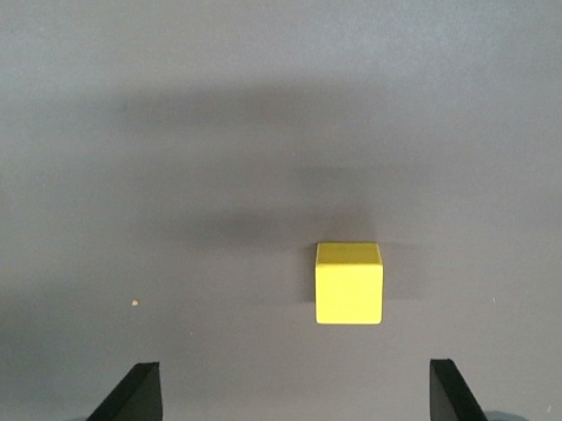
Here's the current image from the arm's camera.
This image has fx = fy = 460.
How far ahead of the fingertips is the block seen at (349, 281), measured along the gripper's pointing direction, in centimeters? 17.4
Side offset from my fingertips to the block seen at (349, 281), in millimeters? right 30
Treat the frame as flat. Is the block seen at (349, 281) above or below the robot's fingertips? above
